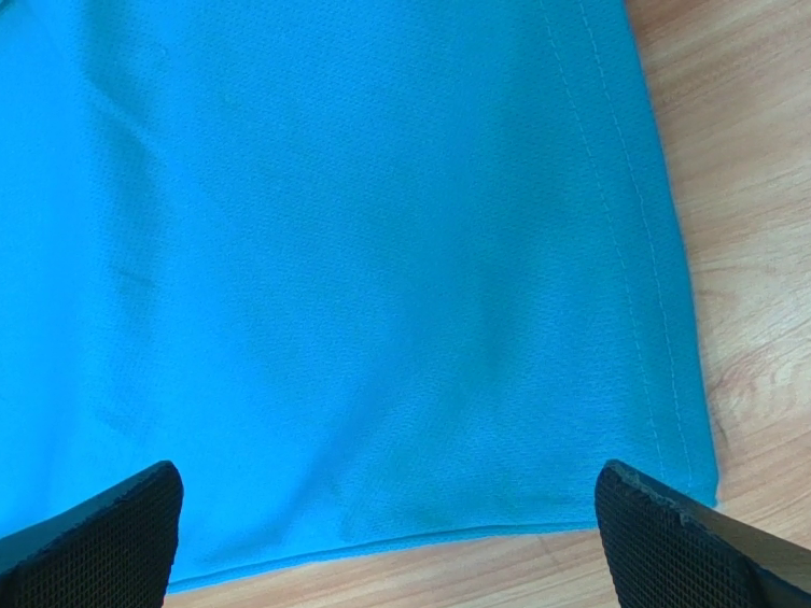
<question>How far would the fingers have to move in a straight line to touch the cloth at (x=243, y=238)? I need it in mm. No need to be exact. Number only.</question>
<answer>98</answer>
